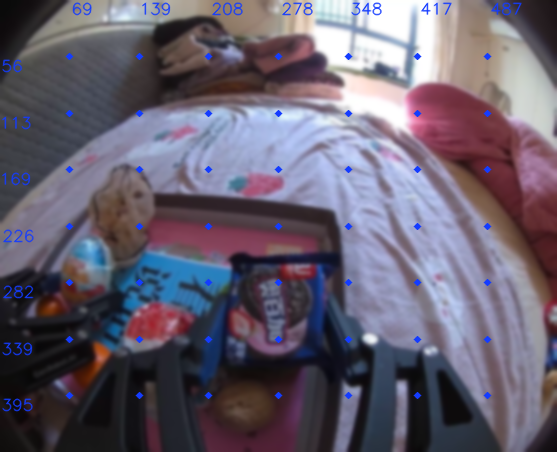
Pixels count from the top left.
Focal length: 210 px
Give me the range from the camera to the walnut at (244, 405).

8 cm

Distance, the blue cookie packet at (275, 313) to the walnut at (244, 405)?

5 cm

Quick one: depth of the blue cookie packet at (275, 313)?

10 cm

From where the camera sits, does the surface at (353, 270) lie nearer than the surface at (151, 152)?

yes

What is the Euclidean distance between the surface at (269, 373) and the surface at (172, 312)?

7 cm

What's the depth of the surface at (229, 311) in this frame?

10 cm

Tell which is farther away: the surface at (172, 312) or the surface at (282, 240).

the surface at (282, 240)

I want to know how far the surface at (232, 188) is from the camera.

27 cm

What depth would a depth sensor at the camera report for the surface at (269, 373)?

12 cm

